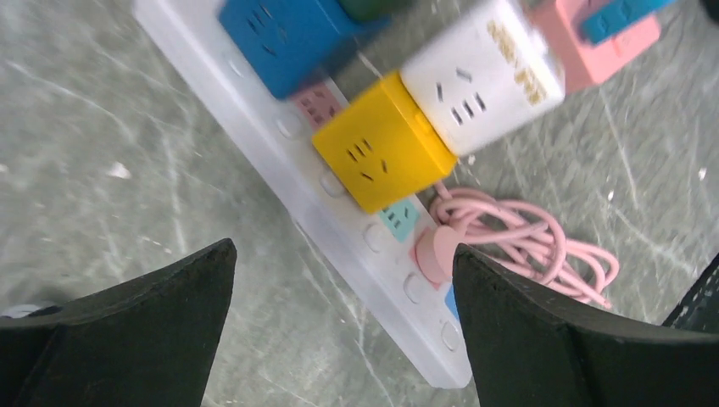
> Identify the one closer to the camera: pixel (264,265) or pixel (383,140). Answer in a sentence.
That's pixel (383,140).
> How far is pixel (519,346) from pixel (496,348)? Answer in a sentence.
They're about 0.015 m apart.
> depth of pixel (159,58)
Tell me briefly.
Estimated at 0.246 m.
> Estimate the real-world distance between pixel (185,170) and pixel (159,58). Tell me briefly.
Best guess: 0.077 m.
